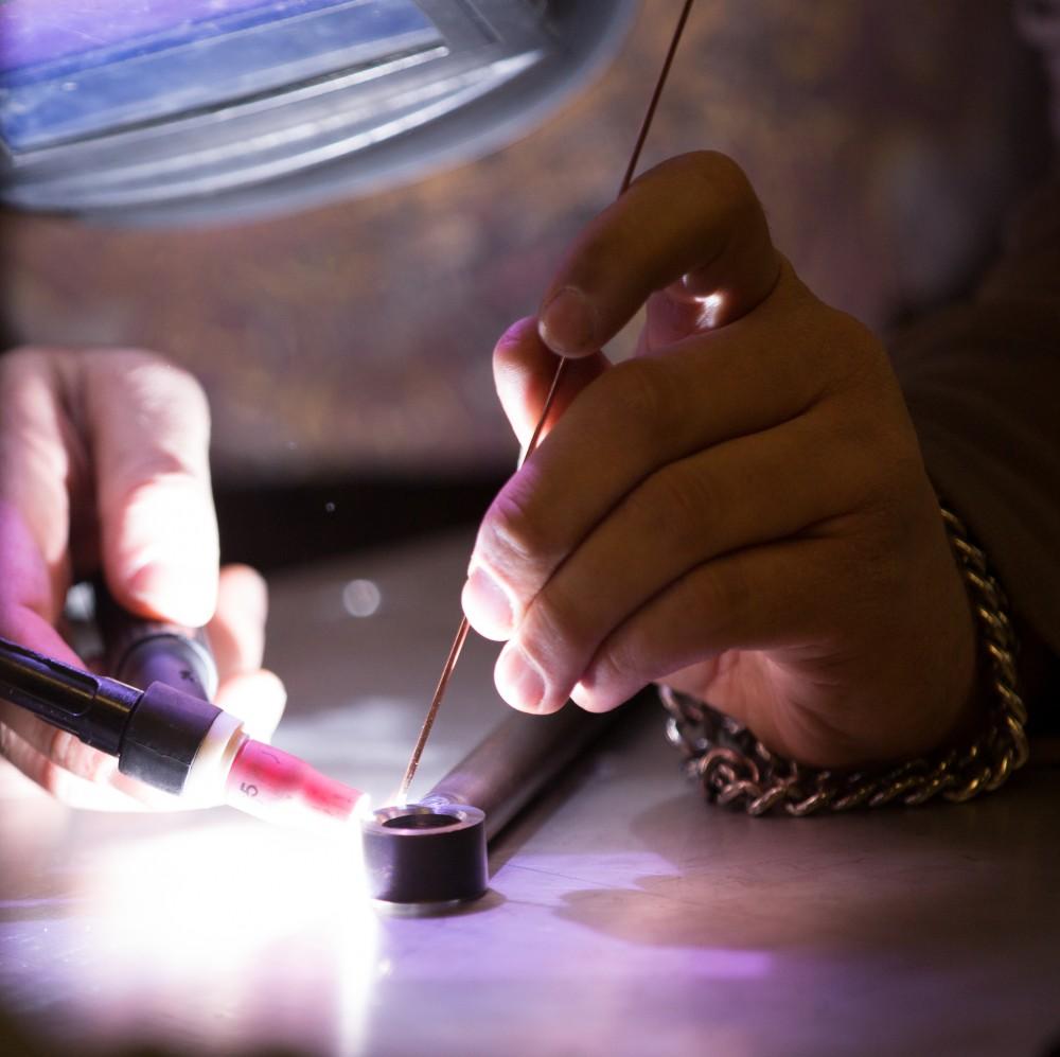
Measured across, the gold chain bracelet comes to 6.8 centimetres.
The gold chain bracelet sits 38.3 centimetres from the camera.
